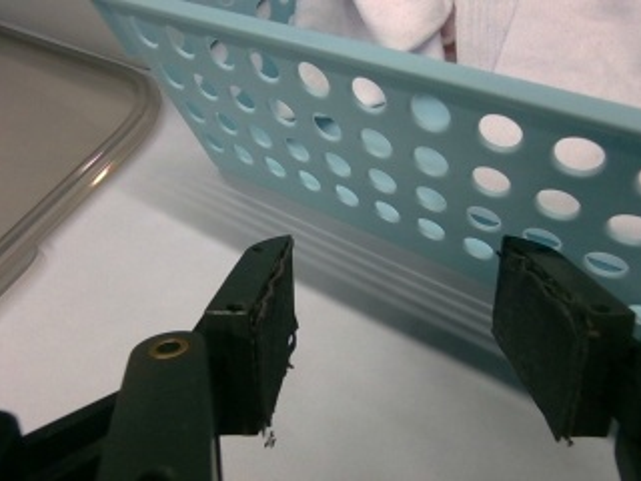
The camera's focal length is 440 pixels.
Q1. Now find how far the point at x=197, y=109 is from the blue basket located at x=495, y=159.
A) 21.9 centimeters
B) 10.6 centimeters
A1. B

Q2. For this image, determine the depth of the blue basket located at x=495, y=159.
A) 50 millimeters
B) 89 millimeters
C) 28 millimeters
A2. B

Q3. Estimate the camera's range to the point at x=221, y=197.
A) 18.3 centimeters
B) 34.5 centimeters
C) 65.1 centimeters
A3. A

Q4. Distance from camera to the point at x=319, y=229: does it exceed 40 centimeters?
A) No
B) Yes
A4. A

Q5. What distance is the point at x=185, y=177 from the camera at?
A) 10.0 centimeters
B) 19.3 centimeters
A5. B

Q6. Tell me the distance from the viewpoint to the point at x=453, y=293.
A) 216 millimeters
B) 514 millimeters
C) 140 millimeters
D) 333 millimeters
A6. C

